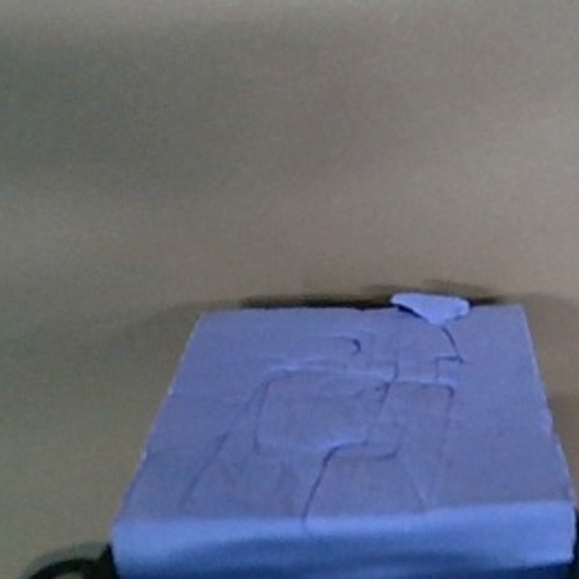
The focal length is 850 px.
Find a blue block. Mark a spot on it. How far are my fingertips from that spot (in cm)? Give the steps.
Where the fingertips would meet: pixel (362, 483), depth ~ 16.4 cm
Blue block: pixel (348, 516), depth ~ 11.2 cm
Ahead = object depth - fingertip depth = 11.2 - 16.4 = -5.2 cm
Right of the fingertips ~ 0.2 cm
Down from the fingertips ~ -1.4 cm
Straight-line distance = sqrt(ahead**2 + right**2 + down**2) = sqrt((-5.2)**2 + 0.2**2 + (-1.4)**2) = 5.4 cm
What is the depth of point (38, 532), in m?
0.20
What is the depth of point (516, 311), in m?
0.16
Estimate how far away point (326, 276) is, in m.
0.17
